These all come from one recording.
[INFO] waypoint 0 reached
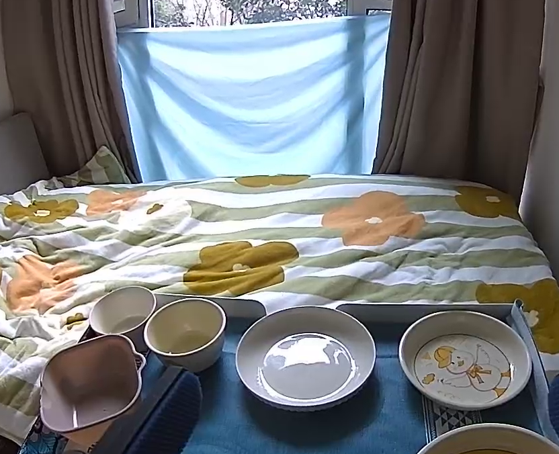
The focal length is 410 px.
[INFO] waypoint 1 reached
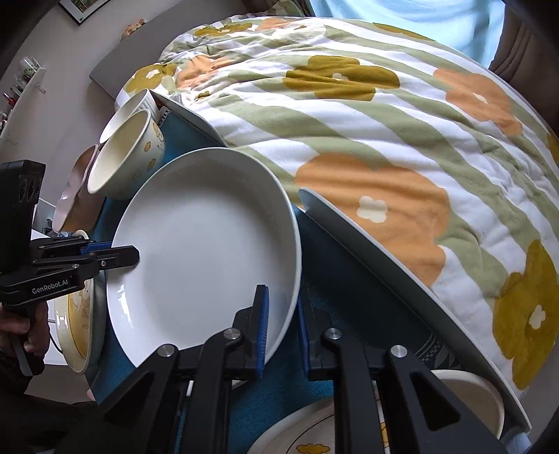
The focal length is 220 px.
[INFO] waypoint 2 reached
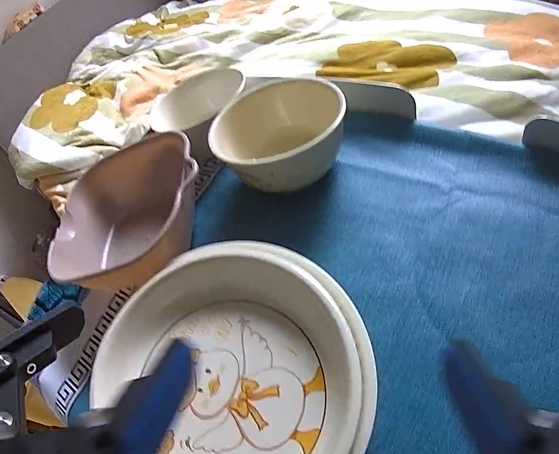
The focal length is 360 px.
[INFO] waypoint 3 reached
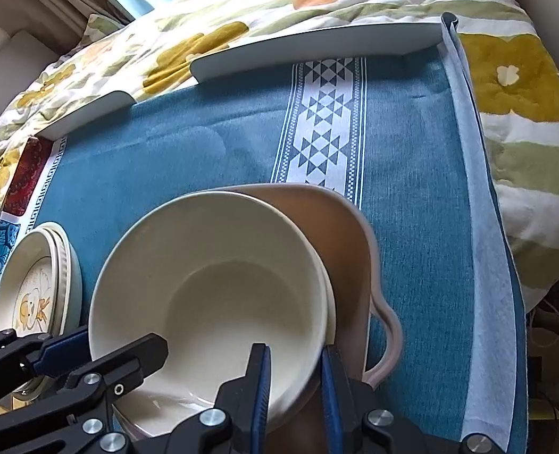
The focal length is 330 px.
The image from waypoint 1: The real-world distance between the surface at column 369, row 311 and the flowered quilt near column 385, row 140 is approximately 0.34 m.
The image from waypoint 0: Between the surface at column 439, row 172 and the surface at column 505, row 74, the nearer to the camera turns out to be the surface at column 505, row 74.
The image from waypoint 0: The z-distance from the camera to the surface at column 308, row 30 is 1.47 m.
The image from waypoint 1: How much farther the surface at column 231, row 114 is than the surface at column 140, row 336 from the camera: 0.32 m.
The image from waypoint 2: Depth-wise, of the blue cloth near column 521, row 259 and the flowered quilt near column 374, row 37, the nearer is the blue cloth.
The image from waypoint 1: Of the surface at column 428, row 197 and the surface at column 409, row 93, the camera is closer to the surface at column 428, row 197.
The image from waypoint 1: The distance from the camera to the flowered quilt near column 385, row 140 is 0.33 m.
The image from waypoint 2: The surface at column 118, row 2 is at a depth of 1.17 m.
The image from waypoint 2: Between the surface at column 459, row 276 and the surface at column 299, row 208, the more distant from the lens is the surface at column 299, row 208.
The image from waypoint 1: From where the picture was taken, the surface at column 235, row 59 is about 0.61 m away.
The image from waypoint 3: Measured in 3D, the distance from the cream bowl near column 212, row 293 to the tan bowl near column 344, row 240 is 0.08 m.
